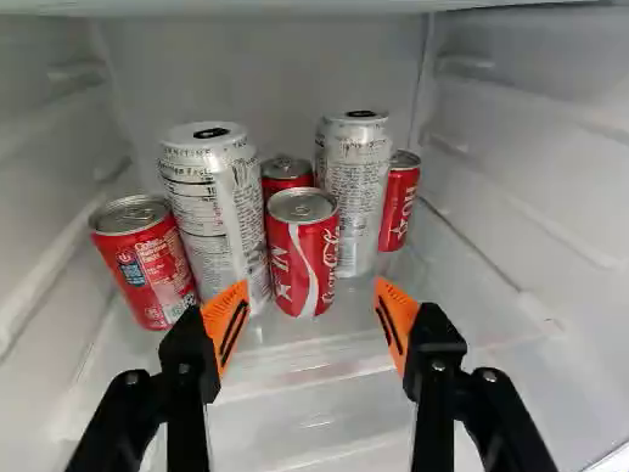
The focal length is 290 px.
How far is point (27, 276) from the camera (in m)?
0.18
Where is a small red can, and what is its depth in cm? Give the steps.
Pixel: (404, 162)
Endpoints: (392, 250), (407, 151)
Apparent span = sqrt((407 - 392)**2 + (250 - 151)**2) = 100 px
True span ~ 10.8 cm
Distance from the camera = focal length * true span / apparent span = 290 * 10.8 / 100 = 31.3 cm
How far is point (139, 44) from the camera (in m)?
0.30
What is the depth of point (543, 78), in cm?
23.2
